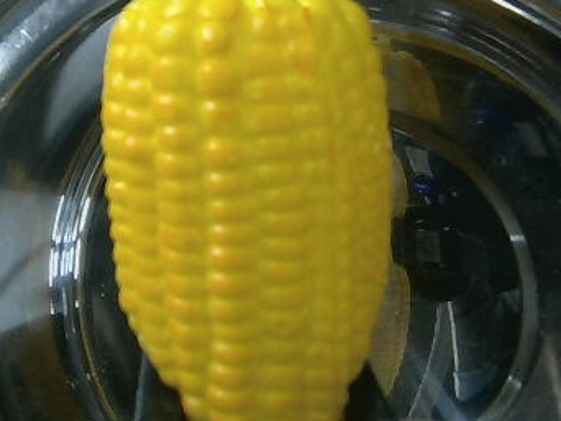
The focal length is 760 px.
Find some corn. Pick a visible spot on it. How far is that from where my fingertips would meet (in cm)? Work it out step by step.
Where the fingertips would meet: at (253, 391), depth ≈ 16.0 cm
Corn: at (246, 138), depth ≈ 11.9 cm
Forward = object depth - fingertip depth = 11.9 - 16.0 = -4.1 cm
Right of the fingertips ≈ -0.4 cm
Down from the fingertips ≈ -5.4 cm
Distance = √(forward² + right² + down²) = √((-4.1)² + (-0.4)² + (-5.4)²) = 6.8 cm
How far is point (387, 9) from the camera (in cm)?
21.4
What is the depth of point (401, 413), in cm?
26.0
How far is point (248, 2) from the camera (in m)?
0.12
